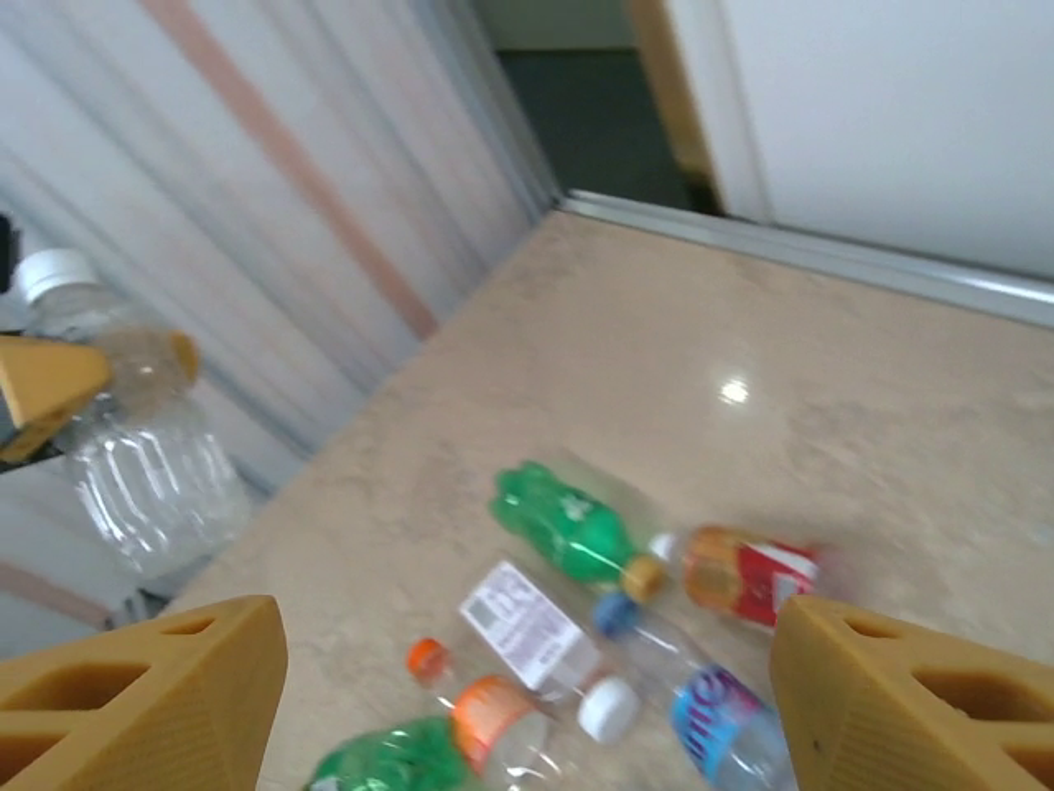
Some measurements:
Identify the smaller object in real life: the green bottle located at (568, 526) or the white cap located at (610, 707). white cap
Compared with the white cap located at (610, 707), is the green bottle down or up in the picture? up
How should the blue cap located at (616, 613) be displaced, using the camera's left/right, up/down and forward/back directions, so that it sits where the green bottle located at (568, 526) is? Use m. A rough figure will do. left: 0.03, then up: 0.06, then forward: 0.03
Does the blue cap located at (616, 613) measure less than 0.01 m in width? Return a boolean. False
